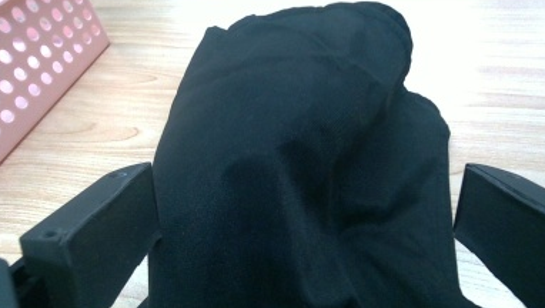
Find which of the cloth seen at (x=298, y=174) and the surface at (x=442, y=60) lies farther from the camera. The surface at (x=442, y=60).
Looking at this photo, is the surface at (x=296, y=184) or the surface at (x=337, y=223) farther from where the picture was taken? The surface at (x=337, y=223).
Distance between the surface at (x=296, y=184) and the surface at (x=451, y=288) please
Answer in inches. 3.5 inches.
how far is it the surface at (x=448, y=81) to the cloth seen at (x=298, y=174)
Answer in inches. 7.1 inches.
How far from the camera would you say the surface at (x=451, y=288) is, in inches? 5.3 inches.
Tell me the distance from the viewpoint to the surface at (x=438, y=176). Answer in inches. 7.0 inches.
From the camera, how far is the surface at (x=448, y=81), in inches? 9.1 inches.
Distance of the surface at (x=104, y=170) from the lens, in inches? 8.6 inches.
